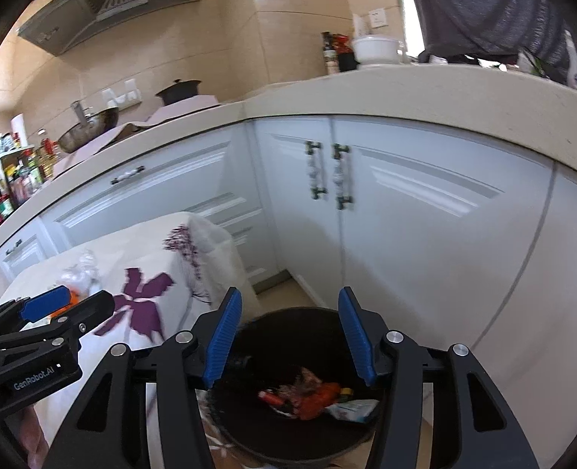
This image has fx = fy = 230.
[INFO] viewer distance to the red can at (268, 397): 35.9 cm
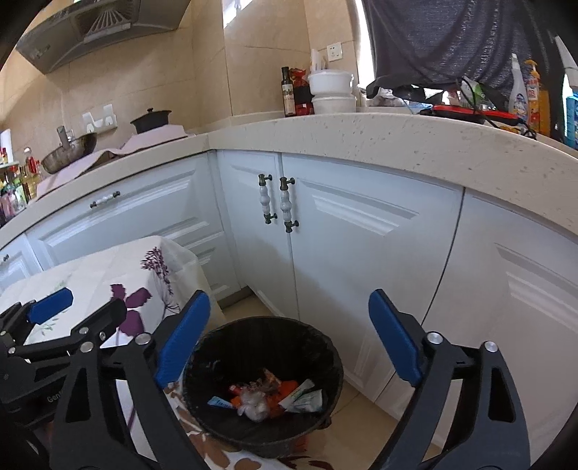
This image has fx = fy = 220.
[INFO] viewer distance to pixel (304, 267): 51.3 cm
